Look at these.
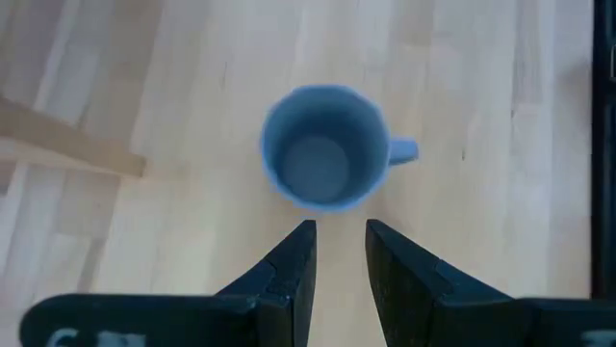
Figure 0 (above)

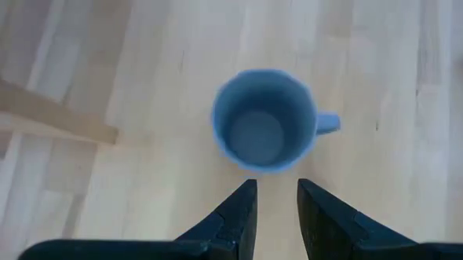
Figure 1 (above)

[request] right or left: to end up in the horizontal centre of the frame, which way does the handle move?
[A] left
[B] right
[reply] A
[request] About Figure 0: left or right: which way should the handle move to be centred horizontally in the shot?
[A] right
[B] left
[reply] B
